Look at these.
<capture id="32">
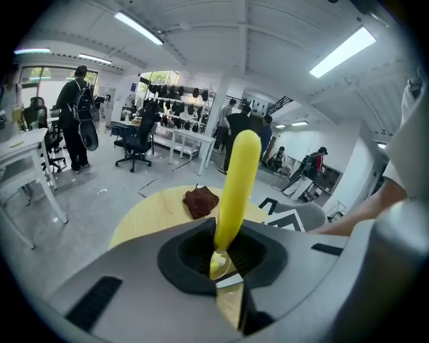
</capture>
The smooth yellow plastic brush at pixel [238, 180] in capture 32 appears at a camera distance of 0.2 feet.
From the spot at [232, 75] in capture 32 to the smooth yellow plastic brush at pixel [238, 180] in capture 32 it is 11.3 feet.
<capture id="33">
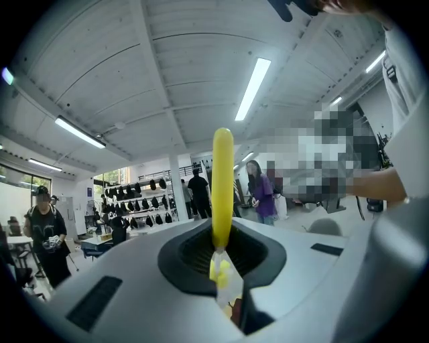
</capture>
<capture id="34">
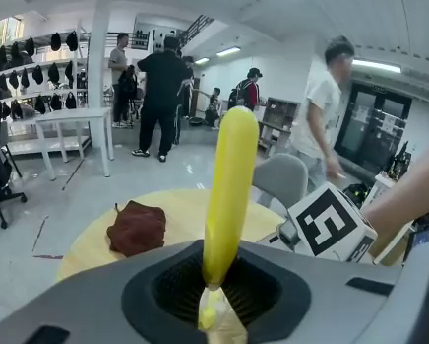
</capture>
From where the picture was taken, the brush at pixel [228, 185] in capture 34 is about 0.2 feet away.
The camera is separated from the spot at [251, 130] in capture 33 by 9.6 feet.
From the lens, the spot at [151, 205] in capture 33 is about 7.1 feet away.
